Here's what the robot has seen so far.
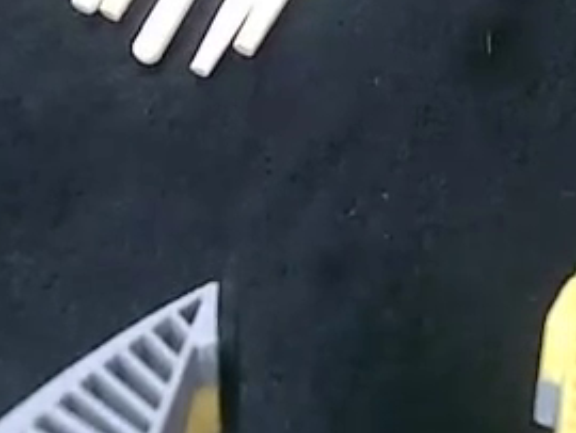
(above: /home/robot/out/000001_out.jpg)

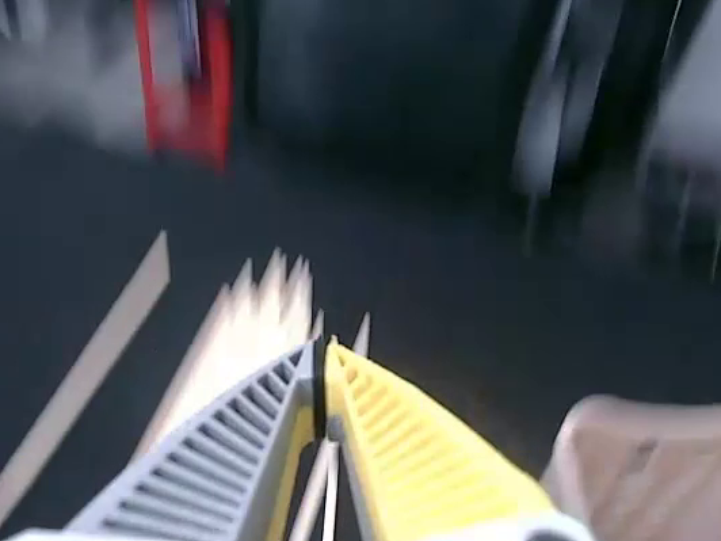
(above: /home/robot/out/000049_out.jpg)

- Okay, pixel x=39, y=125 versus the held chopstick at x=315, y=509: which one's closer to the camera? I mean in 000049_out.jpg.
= held chopstick at x=315, y=509
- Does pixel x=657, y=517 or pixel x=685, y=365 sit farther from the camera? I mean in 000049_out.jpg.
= pixel x=685, y=365
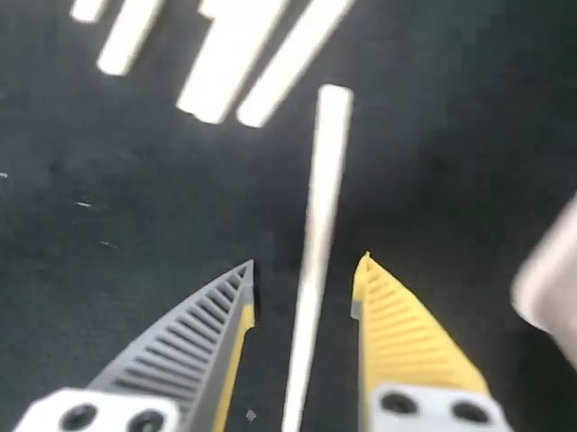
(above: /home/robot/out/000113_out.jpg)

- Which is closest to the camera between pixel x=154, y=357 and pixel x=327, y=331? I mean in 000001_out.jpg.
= pixel x=154, y=357
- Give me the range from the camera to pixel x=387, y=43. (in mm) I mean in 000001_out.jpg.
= 186
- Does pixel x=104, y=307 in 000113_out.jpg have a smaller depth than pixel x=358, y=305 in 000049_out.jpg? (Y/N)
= Y
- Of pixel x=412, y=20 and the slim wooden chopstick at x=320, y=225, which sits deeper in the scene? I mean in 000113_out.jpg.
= slim wooden chopstick at x=320, y=225
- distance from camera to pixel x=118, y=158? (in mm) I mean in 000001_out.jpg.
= 179
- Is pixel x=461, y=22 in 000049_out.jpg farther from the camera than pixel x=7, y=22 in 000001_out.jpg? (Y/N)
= Y
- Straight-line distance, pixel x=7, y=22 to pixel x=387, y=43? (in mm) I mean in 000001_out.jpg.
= 73
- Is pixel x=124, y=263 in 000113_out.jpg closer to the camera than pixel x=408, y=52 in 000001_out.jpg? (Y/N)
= Y
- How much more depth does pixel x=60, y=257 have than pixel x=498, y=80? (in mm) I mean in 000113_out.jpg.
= 25
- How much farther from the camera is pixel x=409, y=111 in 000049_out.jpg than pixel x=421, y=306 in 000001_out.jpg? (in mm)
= 593
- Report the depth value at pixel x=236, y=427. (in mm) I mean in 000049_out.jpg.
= 101
